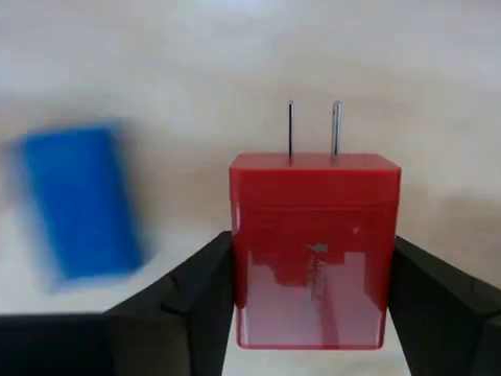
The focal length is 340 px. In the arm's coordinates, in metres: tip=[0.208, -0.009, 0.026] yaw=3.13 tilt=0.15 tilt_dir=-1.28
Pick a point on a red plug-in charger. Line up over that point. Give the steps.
Red plug-in charger: pixel (315, 251)
Spot straight below the gripper: (310, 246)
Error right in the picture ≈ 0.001 m
Error up in the picture ≈ 0.006 m
Picture right, in the arm's axes = (cos(yaw), sin(yaw)) = (cos(3.13), sin(3.13)) = (-1.000, 0.012)
Picture up, in the arm's axes = (-sin(yaw), cos(yaw)) = (-0.012, -1.000)
Move = error right × picture right + error up × picture up = 0.001 × (-1.000, 0.012) + 0.006 × (-0.012, -1.000) = (-0.001, -0.006) m
New position = tip + move = (0.208, -0.009) + (-0.001, -0.006) = (0.207, -0.015) m
Length of the move = √((-0.001)² + (-0.006)²) = 0.006 m
Lined up before the move (within 0.02 m)? 0.006 < 0.02, so yes
